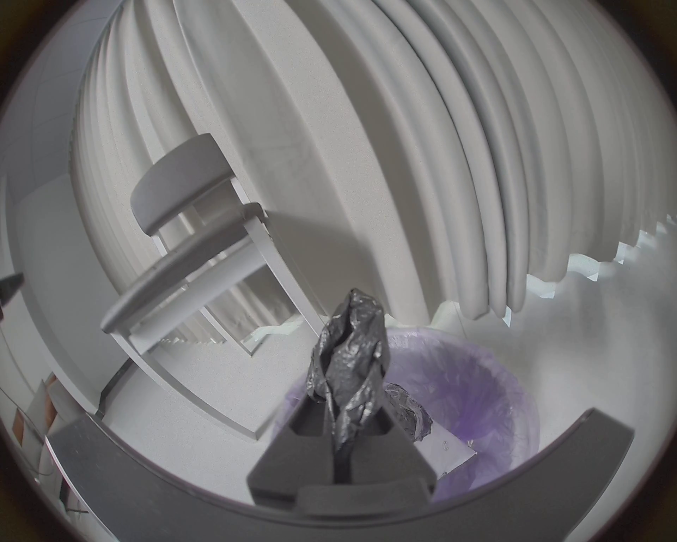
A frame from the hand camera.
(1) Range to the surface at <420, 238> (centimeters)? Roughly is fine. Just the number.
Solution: 36
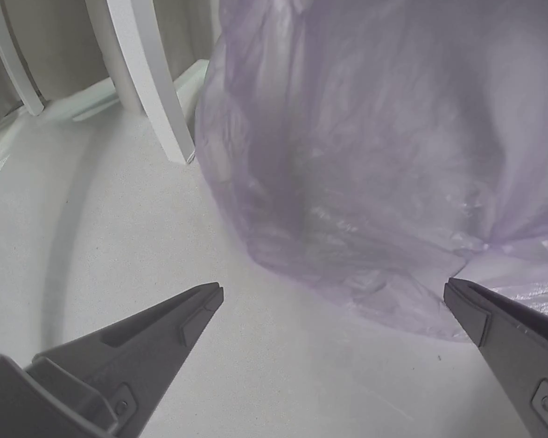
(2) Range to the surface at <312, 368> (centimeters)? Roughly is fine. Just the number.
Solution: 19
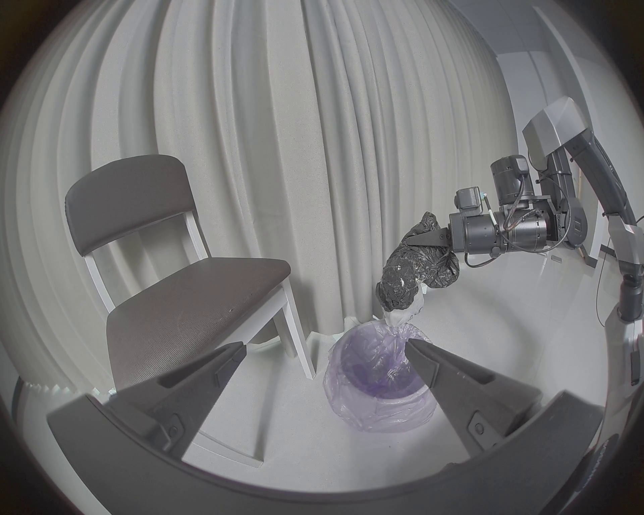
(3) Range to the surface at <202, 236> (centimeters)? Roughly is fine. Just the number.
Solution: 53
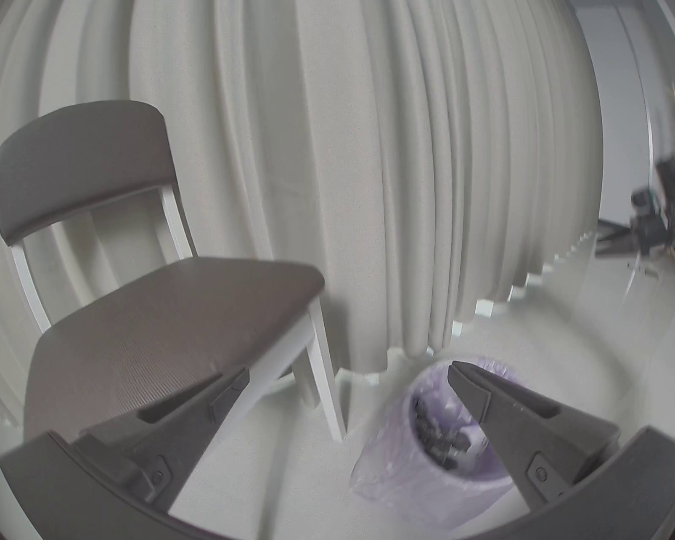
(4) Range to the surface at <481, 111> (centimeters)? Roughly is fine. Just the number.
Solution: 46
